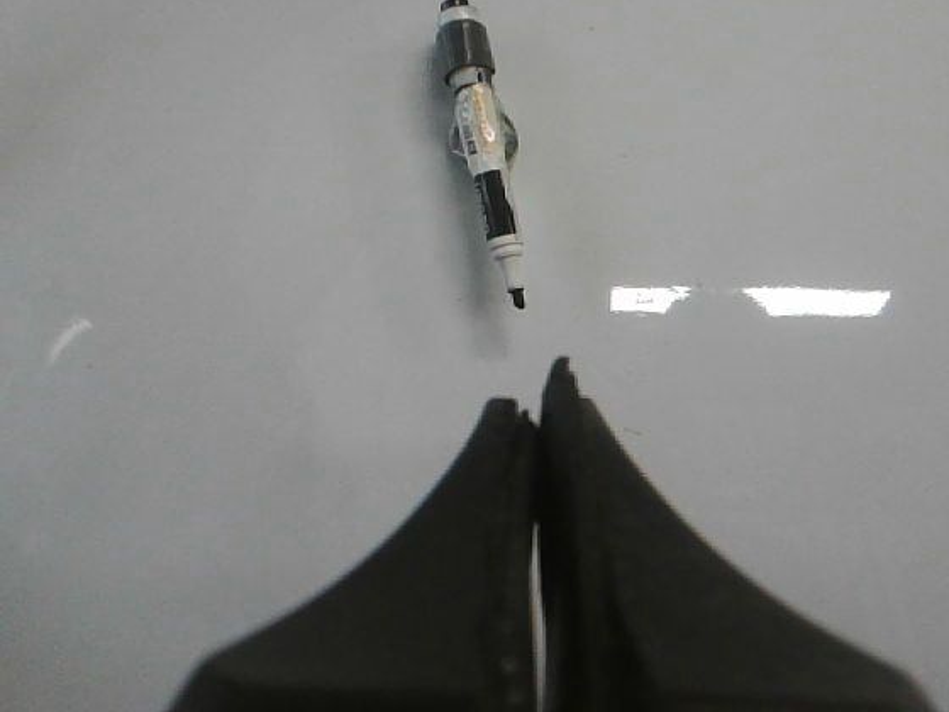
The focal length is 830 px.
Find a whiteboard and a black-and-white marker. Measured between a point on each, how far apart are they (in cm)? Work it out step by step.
Whiteboard: at (882, 87), depth ≈ 37.8 cm
Black-and-white marker: at (483, 144), depth ≈ 35.5 cm
Gap in the image plane ≈ 18.1 cm
Depth gap = 37.8 - 35.5 = 2.3 cm
Straight-line distance = √(gap in the image plane² + depth gap²) = √(18.1² + 2.3²) = 18.2 cm
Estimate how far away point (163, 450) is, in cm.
36.4
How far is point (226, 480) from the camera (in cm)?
36.2
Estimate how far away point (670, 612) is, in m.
0.067
